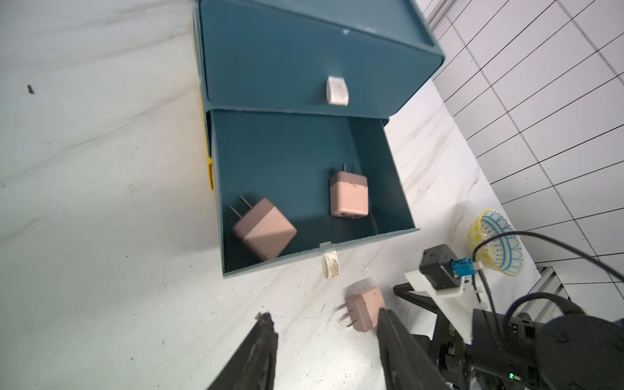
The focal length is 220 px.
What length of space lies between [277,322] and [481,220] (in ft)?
1.331

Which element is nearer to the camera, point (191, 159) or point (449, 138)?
point (191, 159)

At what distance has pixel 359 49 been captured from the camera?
0.152 m

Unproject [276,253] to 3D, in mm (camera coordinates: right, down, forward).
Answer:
(-40, 49, 196)

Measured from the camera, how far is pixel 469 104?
64.5 centimetres

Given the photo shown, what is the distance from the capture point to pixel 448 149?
55.6 centimetres

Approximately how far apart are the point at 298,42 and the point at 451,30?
29.59 inches

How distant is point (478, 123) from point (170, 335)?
2.629ft

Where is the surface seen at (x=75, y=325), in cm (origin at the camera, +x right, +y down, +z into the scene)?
(-21.8, 10.7, 19.3)

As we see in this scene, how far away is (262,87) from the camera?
158mm

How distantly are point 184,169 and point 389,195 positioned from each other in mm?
256

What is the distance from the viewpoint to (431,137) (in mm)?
541

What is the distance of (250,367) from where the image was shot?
6.5 cm

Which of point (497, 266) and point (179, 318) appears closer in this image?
point (179, 318)

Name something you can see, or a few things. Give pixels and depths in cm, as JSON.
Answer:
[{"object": "open drawer", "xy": [371, 161], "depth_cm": 27.6}]

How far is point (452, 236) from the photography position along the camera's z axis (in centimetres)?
44.8

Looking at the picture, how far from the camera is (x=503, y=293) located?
451mm
